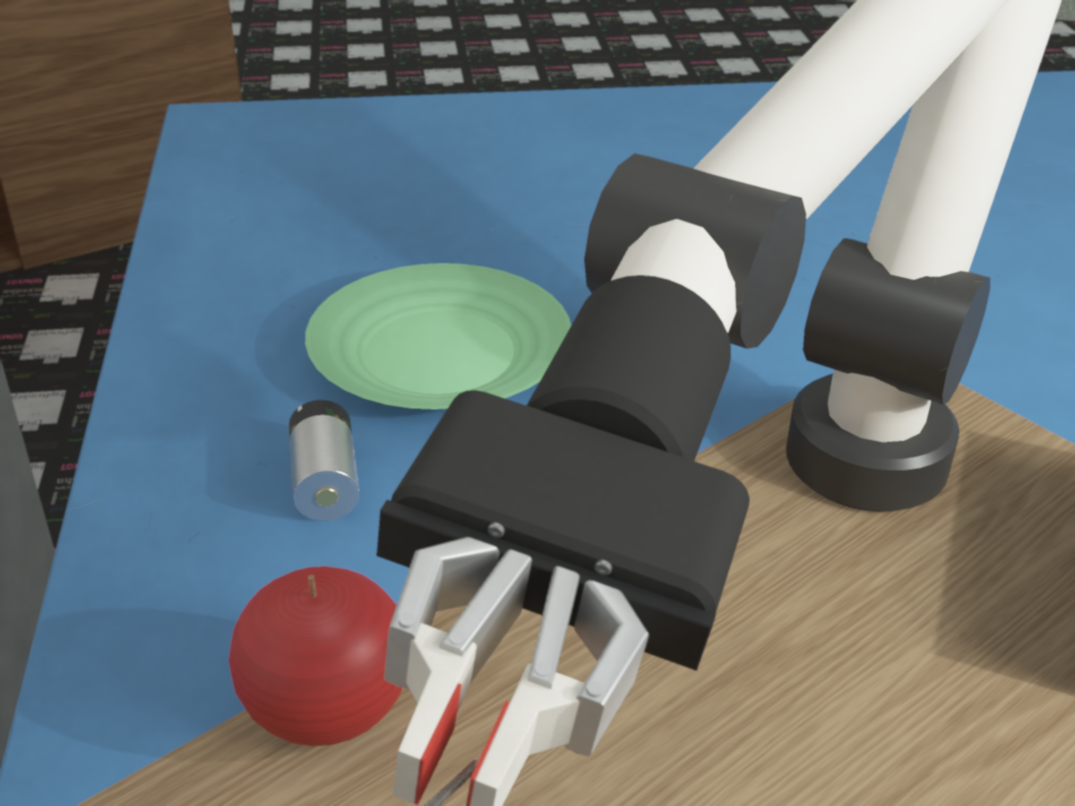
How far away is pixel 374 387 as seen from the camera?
729 mm

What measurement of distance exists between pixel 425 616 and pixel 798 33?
3.110 metres

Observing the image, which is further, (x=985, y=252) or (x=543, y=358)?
(x=985, y=252)

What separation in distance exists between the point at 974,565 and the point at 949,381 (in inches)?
3.66

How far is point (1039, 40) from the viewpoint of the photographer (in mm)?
602

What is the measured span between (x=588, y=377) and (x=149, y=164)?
79.11 inches

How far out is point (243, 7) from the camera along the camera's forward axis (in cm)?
332.1

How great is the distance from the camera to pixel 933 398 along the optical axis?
2.054 ft

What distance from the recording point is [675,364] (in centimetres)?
43.7

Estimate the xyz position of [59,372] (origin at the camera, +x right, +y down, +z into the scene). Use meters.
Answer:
(-0.741, -0.047, 1.988)

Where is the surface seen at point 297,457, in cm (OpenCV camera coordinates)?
(-12.2, 2.8, 65.2)

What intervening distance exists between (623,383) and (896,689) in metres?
0.240

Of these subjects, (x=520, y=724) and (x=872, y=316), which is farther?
(x=872, y=316)

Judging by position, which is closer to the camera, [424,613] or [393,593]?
[424,613]

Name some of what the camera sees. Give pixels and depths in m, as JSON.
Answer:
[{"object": "battery", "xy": [322, 461], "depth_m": 0.640}]

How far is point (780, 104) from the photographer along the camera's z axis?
0.542 m

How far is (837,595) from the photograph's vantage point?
2.022 ft

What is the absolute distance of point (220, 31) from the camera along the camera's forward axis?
2.207 metres
